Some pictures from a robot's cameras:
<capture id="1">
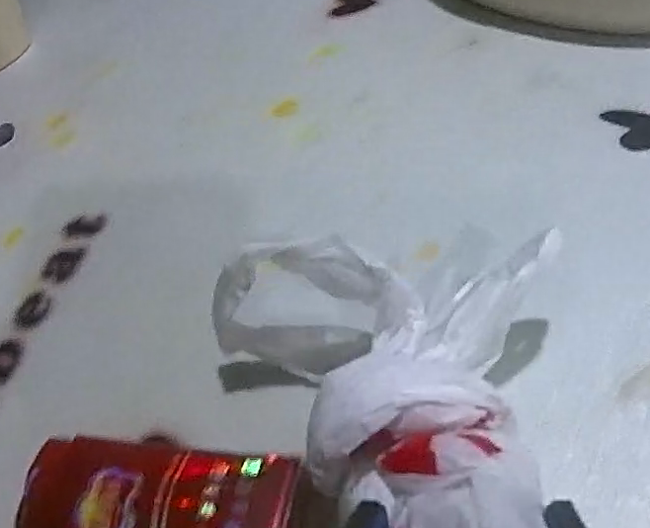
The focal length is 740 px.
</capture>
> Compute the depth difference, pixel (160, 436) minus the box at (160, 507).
5.3cm
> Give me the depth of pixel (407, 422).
14.6cm
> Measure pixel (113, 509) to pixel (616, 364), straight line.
15.7cm
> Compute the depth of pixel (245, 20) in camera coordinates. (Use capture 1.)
44.0cm
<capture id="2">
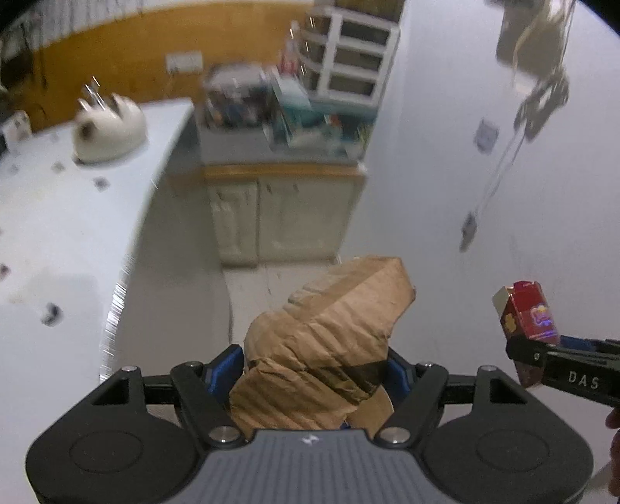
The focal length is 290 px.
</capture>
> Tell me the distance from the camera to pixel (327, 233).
119.7cm
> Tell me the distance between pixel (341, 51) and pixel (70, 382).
93.3cm
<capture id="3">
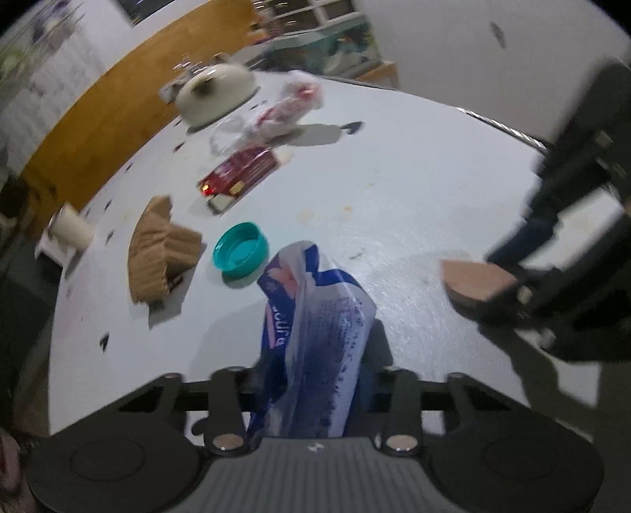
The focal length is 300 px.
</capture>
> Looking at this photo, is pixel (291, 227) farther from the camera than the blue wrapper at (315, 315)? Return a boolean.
True
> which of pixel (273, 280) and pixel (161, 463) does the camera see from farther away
Pixel (273, 280)
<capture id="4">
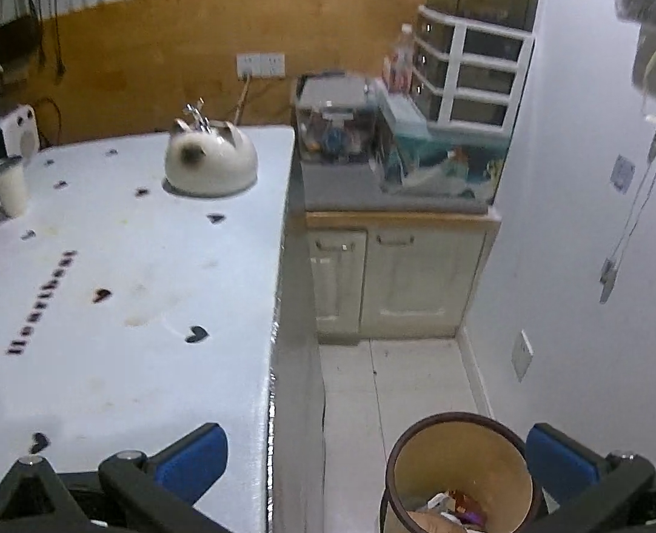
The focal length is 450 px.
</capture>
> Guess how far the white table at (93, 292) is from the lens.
57.7cm
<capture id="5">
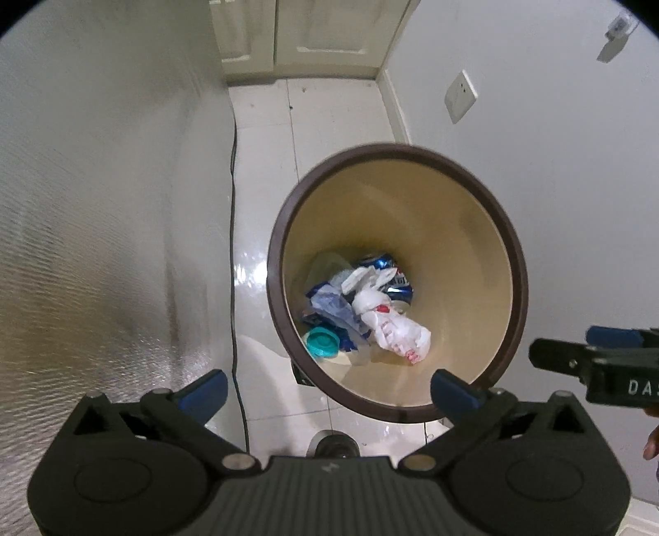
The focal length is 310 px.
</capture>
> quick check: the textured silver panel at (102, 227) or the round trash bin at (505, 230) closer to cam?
The textured silver panel
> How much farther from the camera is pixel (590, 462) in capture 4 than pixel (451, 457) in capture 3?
3.5cm
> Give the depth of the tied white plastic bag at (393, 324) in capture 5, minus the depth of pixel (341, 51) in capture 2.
-22.3cm
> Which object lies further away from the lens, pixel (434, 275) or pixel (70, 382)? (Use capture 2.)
Pixel (434, 275)
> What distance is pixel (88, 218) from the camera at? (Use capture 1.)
34.3cm
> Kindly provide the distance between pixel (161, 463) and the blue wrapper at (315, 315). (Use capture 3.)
8.9cm
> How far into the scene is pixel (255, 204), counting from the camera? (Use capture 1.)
31.2cm
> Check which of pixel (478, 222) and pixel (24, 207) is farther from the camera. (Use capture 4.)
Pixel (478, 222)
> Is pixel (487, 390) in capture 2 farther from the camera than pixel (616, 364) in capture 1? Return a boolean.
False
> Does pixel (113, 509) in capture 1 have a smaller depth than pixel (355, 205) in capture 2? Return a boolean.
True
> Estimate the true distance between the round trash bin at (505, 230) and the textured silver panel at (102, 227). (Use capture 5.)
36.8cm
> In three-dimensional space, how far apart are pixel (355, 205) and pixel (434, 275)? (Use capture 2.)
53.5cm
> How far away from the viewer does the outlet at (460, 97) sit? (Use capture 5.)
50.7cm
